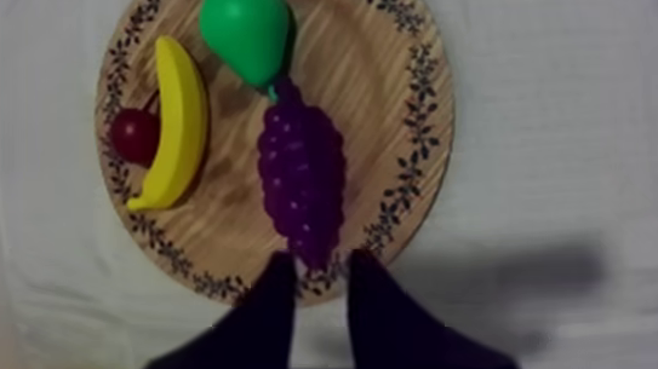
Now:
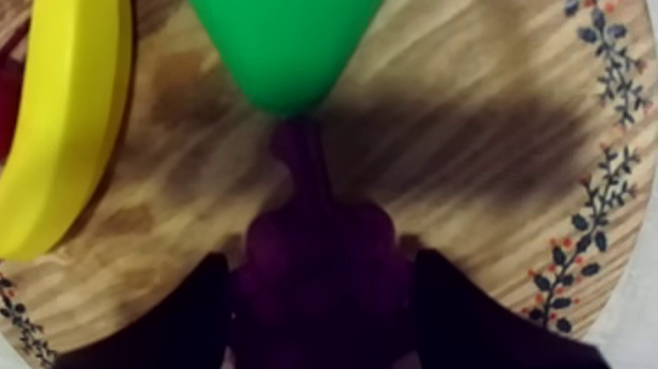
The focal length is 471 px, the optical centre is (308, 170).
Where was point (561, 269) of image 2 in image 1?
[416, 112]
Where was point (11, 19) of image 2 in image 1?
[144, 97]
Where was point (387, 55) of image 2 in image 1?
[305, 54]
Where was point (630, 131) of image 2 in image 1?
[420, 35]
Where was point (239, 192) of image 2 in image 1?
hidden
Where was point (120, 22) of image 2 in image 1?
[196, 77]
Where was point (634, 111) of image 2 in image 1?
[418, 26]
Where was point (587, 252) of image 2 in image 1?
[425, 99]
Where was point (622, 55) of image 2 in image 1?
[401, 5]
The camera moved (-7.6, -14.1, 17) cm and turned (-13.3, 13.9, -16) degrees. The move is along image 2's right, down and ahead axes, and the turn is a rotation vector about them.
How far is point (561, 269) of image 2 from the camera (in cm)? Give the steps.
In image 1: (416, 112)
Lens distortion: too large to triangulate
Depth by eye: about 15.2 cm
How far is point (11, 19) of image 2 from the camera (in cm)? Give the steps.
In image 1: (144, 97)
Lens distortion: too large to triangulate
Depth by eye: about 16.4 cm
